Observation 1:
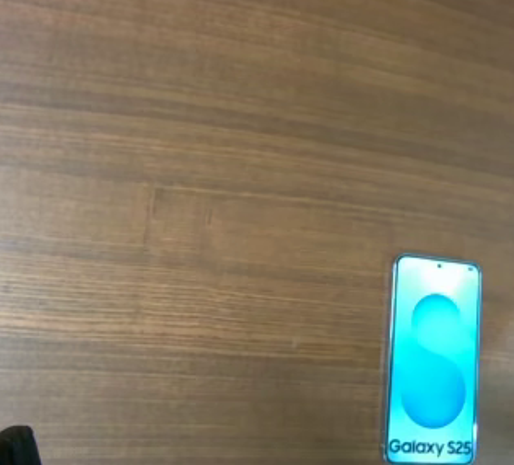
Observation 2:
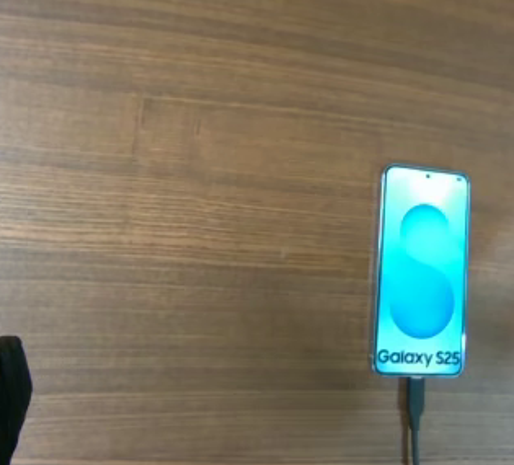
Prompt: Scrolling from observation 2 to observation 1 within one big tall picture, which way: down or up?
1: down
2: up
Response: 2

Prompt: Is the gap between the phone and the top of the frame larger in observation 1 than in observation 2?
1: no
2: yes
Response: 2

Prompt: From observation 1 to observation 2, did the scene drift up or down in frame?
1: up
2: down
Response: 1

